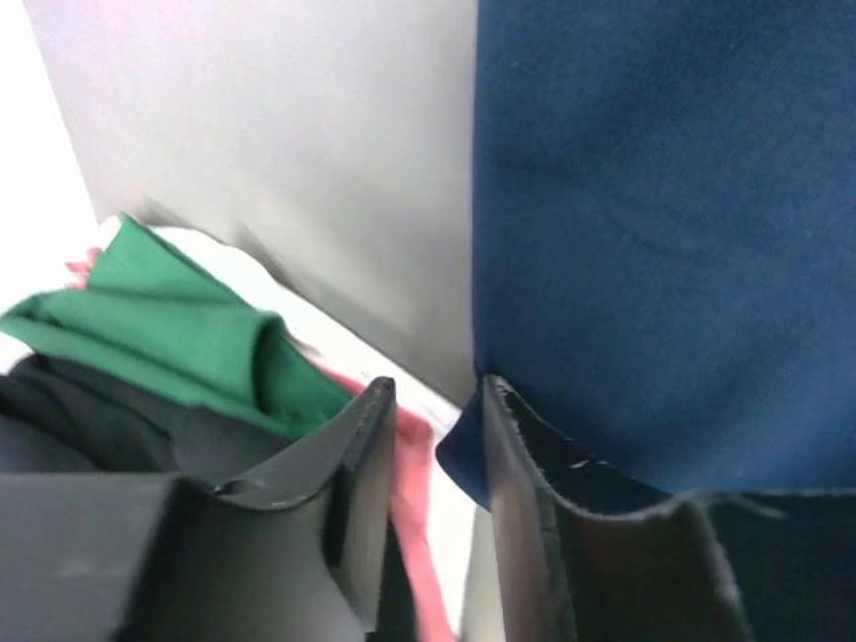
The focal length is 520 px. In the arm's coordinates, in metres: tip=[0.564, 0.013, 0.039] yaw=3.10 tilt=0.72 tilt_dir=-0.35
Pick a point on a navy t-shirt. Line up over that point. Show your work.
Navy t-shirt: pixel (641, 242)
Spot straight below the gripper: (461, 369)
Offset right in the image ≈ 0.042 m
Offset up in the image ≈ 0.059 m
Image right, in the arm's axes = (cos(yaw), sin(yaw)) = (cos(3.10), sin(3.10)) = (-0.999, 0.042)
Image up, in the arm's axes = (-sin(yaw), cos(yaw)) = (-0.042, -0.999)
Move = offset right * image right + offset up * image up = 0.042 * (-0.999, 0.042) + 0.059 * (-0.042, -0.999) = (-0.044, -0.057) m
Target = tip + move = (0.564, 0.013) + (-0.044, -0.057) = (0.520, -0.044) m
Distance to move = sqrt((-0.044)^2 + (-0.057)^2) = 0.072 m
Lined up to begin with (within 0.02 m)? 0.072 >= 0.02, so no
